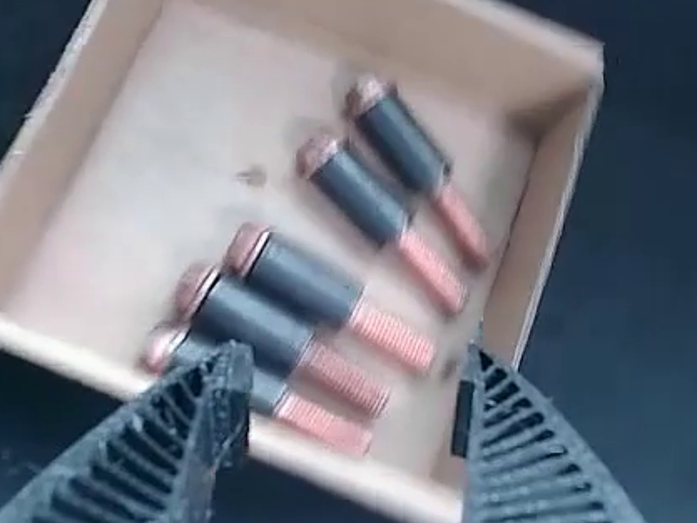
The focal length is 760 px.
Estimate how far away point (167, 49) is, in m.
0.296
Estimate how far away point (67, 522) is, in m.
0.090
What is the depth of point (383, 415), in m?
0.262
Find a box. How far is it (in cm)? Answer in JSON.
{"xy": [226, 24], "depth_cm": 30.1}
